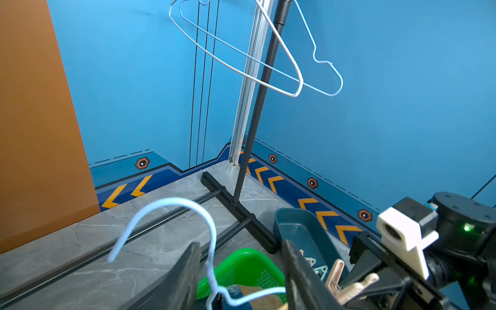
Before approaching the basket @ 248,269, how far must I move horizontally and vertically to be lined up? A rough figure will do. 1 cm to the right, 34 cm down.
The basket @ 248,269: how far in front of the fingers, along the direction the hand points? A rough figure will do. About 20 cm.
